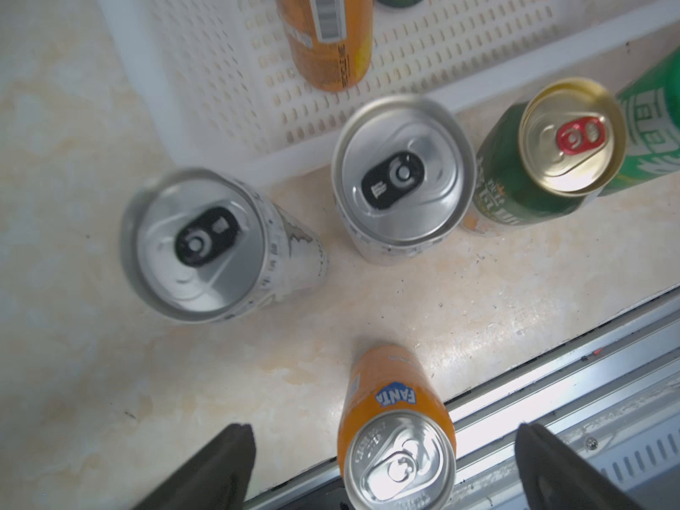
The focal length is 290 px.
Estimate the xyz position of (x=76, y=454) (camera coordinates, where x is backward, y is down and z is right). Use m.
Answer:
(-0.266, 0.159, -0.222)

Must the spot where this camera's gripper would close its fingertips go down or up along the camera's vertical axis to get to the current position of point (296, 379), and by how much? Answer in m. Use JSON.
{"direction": "down", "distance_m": 0.047}

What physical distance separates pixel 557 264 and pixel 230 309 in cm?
26.1

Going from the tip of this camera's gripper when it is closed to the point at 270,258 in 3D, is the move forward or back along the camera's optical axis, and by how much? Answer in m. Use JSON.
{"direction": "forward", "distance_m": 0.021}

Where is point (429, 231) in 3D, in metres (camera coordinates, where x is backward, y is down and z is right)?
(-0.104, -0.008, 0.034)

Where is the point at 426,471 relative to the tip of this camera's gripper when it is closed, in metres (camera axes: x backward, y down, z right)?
(-0.034, 0.041, 0.028)

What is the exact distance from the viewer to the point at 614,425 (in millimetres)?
217

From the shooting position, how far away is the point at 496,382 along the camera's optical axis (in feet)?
0.771

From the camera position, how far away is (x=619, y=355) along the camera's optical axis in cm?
22.1

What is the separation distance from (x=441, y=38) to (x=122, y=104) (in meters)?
0.279

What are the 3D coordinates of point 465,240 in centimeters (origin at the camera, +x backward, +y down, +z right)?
(-23.9, -1.2, 11.1)

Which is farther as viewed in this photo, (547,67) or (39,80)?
(39,80)

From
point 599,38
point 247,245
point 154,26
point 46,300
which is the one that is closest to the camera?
point 247,245

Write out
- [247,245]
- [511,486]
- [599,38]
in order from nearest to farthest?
[247,245], [599,38], [511,486]

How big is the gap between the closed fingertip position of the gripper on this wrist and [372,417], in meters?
0.048

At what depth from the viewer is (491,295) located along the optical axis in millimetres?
235

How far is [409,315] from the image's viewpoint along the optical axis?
0.791 ft

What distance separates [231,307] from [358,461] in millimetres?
90

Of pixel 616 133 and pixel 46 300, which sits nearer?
pixel 616 133

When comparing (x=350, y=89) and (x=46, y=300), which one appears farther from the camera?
(x=46, y=300)

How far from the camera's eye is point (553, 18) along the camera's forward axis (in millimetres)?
235

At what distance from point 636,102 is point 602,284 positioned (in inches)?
5.60

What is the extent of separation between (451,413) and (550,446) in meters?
0.188

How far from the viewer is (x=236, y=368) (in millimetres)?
254

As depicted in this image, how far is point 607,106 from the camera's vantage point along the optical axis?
0.127 m

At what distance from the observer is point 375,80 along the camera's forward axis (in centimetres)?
25.1

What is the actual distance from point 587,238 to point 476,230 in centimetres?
11.1
